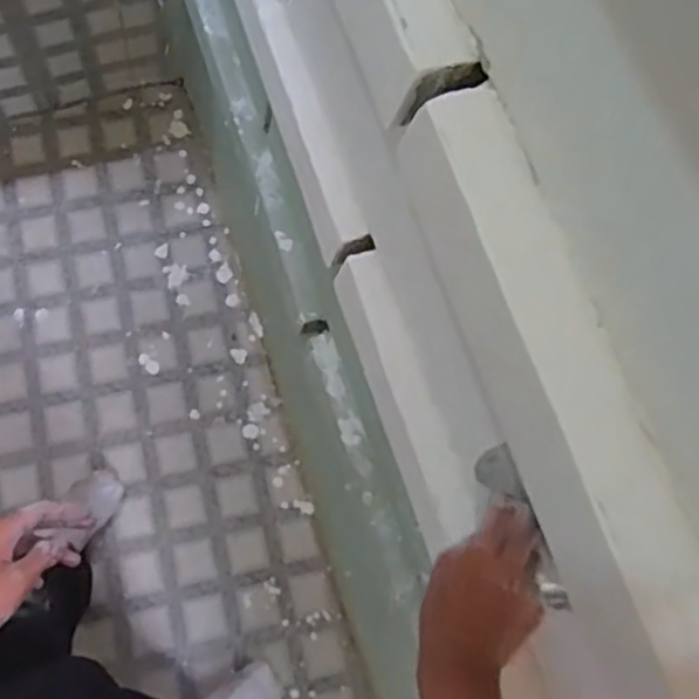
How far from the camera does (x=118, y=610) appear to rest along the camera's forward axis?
4.468 feet

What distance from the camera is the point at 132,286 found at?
1.506m

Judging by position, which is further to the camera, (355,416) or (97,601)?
(97,601)

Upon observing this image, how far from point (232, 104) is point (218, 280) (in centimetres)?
53.1

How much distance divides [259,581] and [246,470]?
20.1 cm

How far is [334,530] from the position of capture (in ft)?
4.835

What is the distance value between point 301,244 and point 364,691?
0.836 metres

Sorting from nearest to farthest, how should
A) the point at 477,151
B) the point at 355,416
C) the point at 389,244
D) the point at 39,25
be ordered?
the point at 477,151 → the point at 389,244 → the point at 355,416 → the point at 39,25

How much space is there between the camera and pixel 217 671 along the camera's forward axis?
1389 mm

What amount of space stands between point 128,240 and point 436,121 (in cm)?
116.7

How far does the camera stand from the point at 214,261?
5.087ft

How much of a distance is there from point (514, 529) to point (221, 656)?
3.274ft

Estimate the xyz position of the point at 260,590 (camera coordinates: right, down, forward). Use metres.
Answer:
(-0.172, 0.439, 1.437)

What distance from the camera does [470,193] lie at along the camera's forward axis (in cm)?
47.8

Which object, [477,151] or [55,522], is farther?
[55,522]

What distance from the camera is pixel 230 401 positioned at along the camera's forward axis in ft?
4.919

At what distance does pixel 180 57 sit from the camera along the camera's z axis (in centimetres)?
156.1

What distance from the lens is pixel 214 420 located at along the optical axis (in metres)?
1.488

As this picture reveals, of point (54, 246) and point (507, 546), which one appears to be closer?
point (507, 546)

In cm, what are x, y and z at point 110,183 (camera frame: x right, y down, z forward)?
(-50.9, -35.4, 153.6)

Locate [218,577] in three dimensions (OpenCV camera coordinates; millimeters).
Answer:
(-248, 415, 1420)

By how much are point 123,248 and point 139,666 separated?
0.787 m

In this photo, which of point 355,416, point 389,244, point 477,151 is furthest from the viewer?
point 355,416
